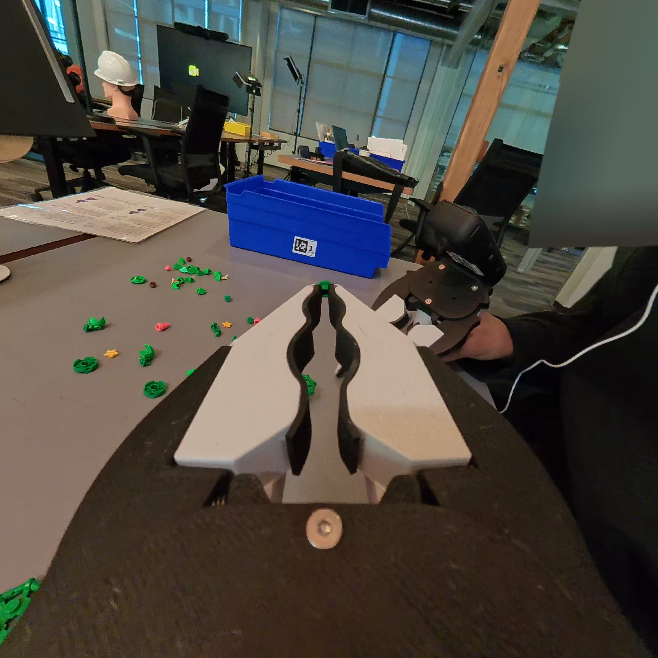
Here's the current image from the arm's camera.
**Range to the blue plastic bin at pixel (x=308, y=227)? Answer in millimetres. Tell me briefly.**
Roughly 511mm from the viewpoint.

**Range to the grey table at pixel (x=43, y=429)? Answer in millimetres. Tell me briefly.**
Roughly 207mm from the viewpoint.

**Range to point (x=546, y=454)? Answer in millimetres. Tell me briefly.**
Roughly 275mm from the viewpoint.

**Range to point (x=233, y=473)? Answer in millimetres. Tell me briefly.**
Roughly 64mm from the viewpoint.

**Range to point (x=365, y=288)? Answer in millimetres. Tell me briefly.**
Roughly 516mm from the viewpoint.

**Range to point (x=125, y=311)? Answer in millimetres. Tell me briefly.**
Roughly 330mm from the viewpoint.

